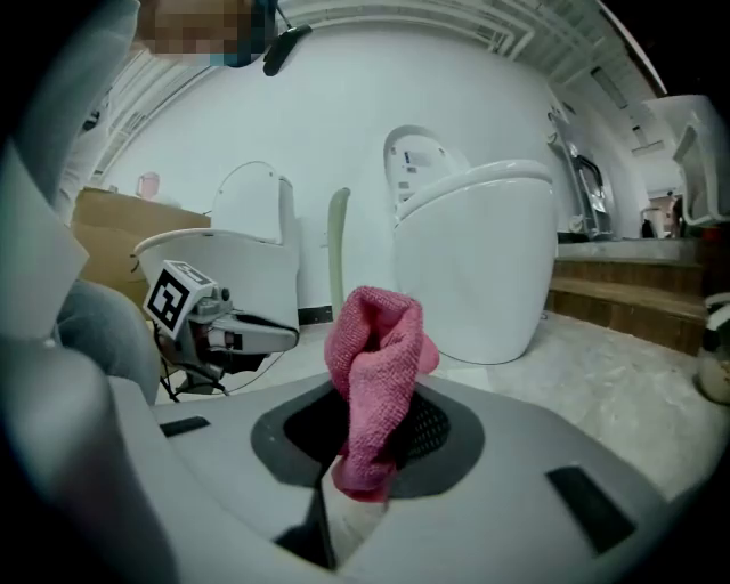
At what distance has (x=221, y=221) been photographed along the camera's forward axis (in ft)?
2.00

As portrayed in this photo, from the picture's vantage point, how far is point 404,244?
1.803 feet

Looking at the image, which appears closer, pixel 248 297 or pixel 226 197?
pixel 248 297

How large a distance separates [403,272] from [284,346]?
1.686 ft

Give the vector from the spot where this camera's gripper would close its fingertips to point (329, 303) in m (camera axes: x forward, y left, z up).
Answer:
(0.822, 0.202, -0.035)

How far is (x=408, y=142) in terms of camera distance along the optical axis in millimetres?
761

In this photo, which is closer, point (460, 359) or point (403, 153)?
point (460, 359)

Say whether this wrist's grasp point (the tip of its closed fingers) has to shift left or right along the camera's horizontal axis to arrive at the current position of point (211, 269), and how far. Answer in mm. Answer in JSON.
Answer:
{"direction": "left", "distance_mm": 349}

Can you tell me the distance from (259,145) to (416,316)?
1364 mm

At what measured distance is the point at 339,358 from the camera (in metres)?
0.08

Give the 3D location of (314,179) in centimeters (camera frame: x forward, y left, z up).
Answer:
(84.4, 29.4, 60.3)

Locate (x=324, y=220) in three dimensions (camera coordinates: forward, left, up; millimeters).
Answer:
(874, 229, 361)

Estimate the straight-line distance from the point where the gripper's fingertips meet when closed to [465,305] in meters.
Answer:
0.35

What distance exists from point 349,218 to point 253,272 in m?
0.58

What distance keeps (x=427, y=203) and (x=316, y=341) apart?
64.8 cm

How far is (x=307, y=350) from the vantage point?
0.61 meters

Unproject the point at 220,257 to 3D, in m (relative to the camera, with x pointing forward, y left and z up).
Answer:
(0.334, 0.349, 0.073)

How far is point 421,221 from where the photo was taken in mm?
418

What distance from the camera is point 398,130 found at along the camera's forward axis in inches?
29.06

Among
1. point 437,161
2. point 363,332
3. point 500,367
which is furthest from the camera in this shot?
point 437,161

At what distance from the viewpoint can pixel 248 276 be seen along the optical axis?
0.43 metres

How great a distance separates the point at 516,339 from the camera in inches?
12.82

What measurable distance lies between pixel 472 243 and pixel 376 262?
61.6 centimetres

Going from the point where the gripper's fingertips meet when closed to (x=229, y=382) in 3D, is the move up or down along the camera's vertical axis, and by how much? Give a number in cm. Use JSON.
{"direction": "down", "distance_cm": 20.8}

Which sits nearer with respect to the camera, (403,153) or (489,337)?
(489,337)

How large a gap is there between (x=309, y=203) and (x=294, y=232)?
22.6 centimetres

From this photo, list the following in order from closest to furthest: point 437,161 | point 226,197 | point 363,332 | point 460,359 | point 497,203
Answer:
point 363,332
point 497,203
point 460,359
point 226,197
point 437,161
